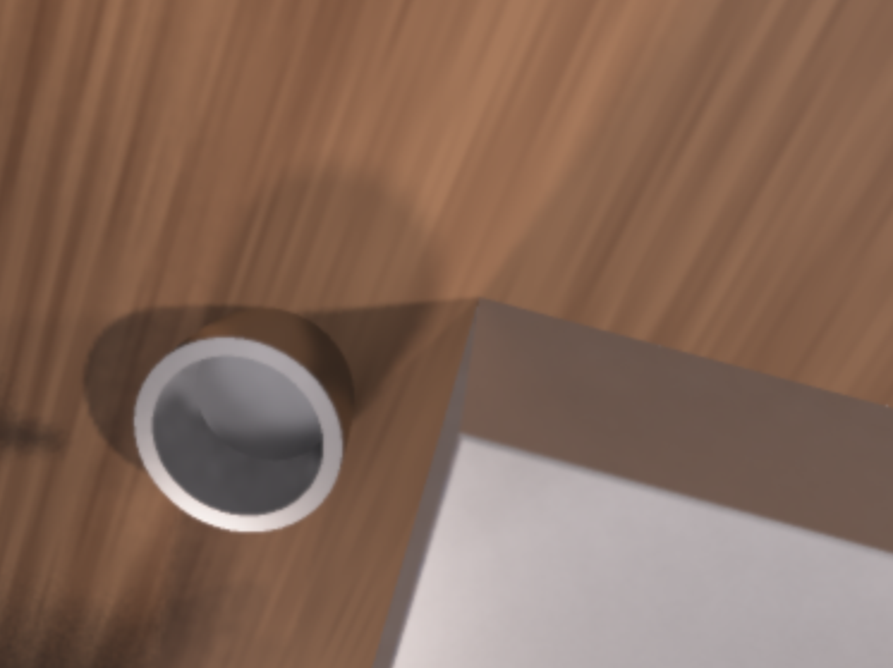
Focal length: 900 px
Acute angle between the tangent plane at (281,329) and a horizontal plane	86°
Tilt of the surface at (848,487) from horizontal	90°
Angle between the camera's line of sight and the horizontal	70°
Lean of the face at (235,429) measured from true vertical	89°
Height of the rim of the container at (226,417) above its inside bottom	19 mm
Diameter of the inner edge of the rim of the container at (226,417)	30 mm
